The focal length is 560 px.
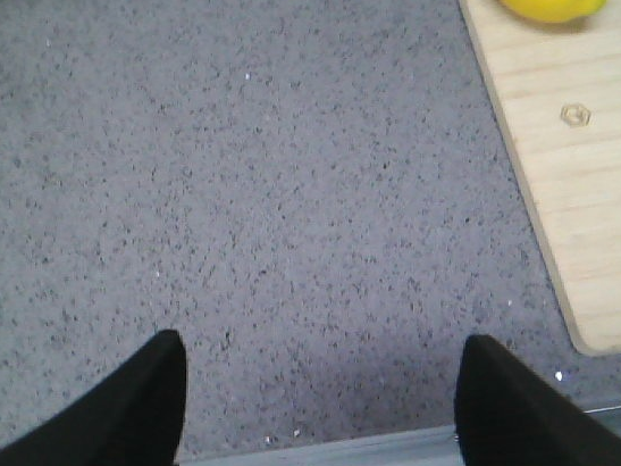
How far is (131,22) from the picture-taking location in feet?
1.400

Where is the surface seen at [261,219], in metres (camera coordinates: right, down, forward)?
(-0.030, -0.008, 0.347)

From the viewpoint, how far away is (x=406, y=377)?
0.300m

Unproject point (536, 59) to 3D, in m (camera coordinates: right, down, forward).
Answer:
(0.143, -0.109, 0.348)

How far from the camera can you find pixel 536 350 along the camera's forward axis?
298 millimetres

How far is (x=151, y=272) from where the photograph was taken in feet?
1.124

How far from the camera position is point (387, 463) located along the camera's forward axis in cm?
28.5

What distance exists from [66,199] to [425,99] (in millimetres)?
244

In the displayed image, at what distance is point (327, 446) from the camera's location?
0.958ft

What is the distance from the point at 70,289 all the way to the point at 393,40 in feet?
0.880

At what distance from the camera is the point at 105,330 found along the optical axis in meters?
0.332

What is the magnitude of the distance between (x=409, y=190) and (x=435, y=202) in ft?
0.058

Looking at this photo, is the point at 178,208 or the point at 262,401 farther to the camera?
the point at 178,208

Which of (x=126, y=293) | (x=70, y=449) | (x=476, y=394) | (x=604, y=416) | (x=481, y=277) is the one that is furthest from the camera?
(x=126, y=293)

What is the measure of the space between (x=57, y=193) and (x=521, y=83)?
30.5cm

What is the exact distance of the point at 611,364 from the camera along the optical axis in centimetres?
29.1

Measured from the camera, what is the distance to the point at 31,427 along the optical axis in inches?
12.37

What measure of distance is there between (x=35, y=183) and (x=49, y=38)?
12.7cm

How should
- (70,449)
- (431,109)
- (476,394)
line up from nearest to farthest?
(70,449) < (476,394) < (431,109)

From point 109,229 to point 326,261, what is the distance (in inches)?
5.50

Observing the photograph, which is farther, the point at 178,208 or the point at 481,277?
the point at 178,208

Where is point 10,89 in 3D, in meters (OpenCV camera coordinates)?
(-0.217, -0.105, 0.413)

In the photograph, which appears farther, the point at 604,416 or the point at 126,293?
the point at 126,293
